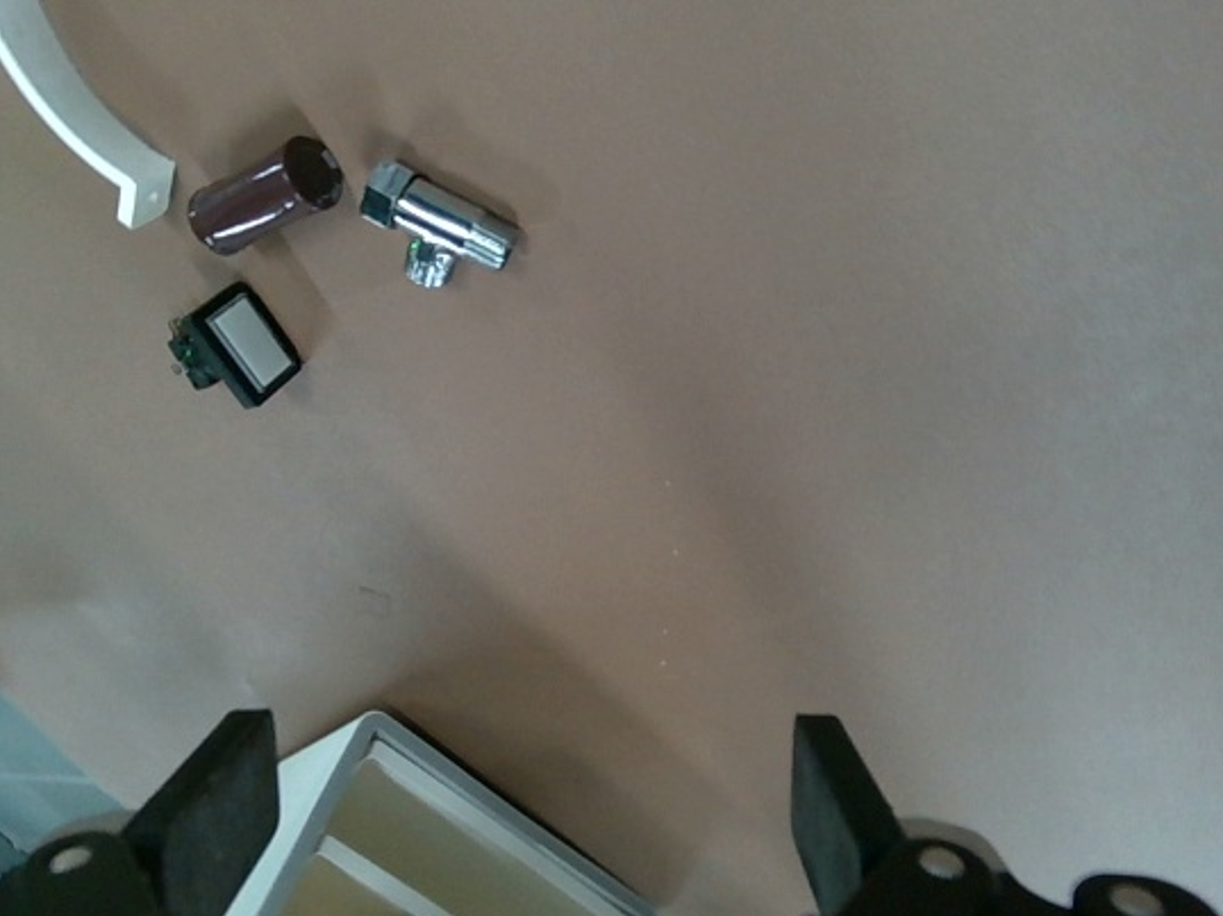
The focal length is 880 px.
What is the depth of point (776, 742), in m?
0.486
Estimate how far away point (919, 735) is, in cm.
44.6
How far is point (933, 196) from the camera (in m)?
0.287
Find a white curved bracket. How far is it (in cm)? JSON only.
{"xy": [53, 101], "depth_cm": 35.1}
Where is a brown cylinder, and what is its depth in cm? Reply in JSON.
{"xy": [296, 180], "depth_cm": 33.1}
